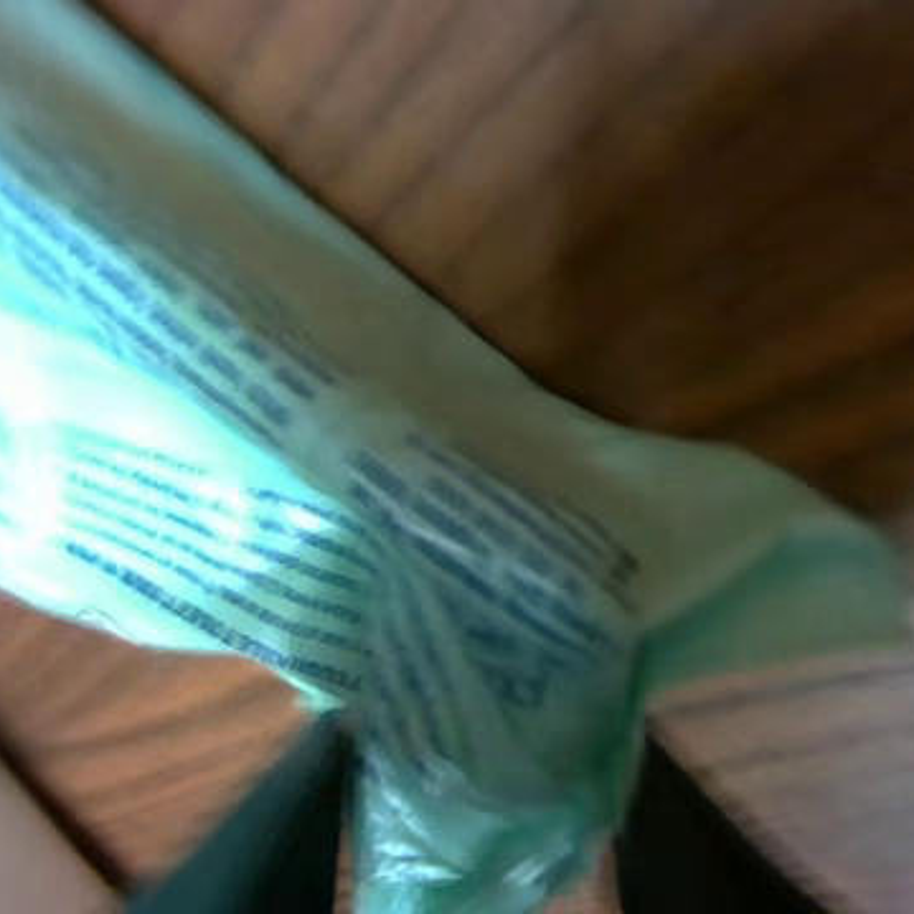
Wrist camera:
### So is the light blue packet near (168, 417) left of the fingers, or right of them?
left

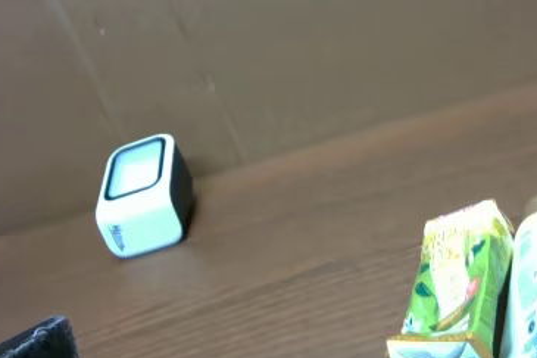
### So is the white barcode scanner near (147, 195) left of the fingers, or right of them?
left

